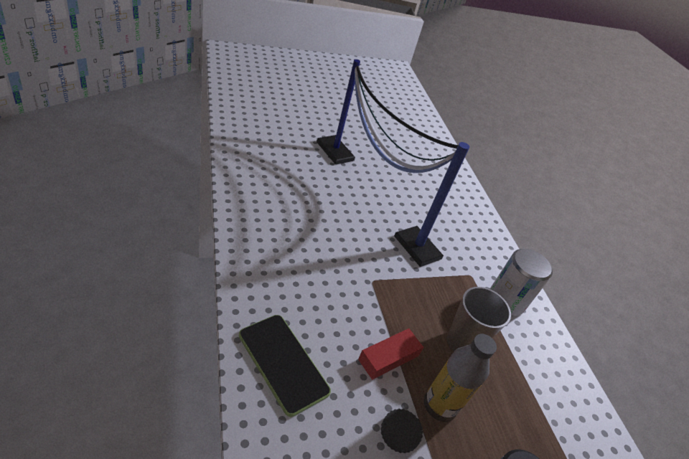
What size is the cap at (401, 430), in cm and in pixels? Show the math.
Real size ≈ 5.9 cm
Edge pixels: (386, 415), (417, 446)
Apparent size = √((417 − 386)² + (446 − 415)²) = 44 px
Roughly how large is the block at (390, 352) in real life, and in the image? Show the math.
Real size ≈ 9.9 cm
Edge pixels: (363, 366), (417, 339)
Apparent size = √((417 − 363)² + (366 − 339)²) = 60 px
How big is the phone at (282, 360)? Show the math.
Real size ≈ 15.5 cm
Edge pixels: (259, 321), (310, 406)
Apparent size = √((310 − 259)² + (406 − 321)²) = 99 px
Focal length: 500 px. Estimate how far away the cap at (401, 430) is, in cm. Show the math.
Depth = focal length × real size ÷ apparent size = 500 × 5.9 ÷ 44 = 67.0 cm
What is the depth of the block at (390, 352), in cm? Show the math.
Depth = focal length × real size ÷ apparent size = 500 × 9.9 ÷ 60 = 82.5 cm
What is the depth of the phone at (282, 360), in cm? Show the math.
Depth = focal length × real size ÷ apparent size = 500 × 15.5 ÷ 99 = 78.3 cm
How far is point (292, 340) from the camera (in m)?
0.771
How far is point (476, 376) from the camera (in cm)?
65.2
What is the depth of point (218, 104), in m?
1.204
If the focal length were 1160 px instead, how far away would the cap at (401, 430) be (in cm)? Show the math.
Depth = focal length × real size ÷ apparent size = 1160 × 5.9 ÷ 44 = 155.5 cm
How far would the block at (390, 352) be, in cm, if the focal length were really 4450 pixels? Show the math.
Depth = focal length × real size ÷ apparent size = 4450 × 9.9 ÷ 60 = 734.2 cm
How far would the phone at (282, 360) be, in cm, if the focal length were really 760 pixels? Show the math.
Depth = focal length × real size ÷ apparent size = 760 × 15.5 ÷ 99 = 119.0 cm
